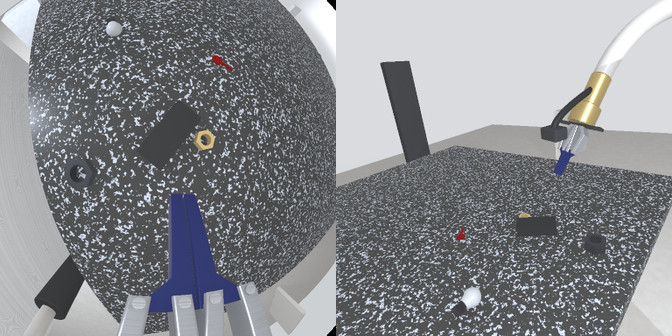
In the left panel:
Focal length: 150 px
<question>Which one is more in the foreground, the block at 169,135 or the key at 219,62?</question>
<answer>The block.</answer>
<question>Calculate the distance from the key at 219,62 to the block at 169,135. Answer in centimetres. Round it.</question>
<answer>18cm.</answer>
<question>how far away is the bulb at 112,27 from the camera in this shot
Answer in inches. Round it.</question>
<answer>7in.</answer>
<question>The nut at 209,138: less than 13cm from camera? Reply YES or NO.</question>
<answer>NO.</answer>
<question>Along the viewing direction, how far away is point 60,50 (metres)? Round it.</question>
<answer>0.18m.</answer>
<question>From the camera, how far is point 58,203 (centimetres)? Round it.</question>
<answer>19cm.</answer>
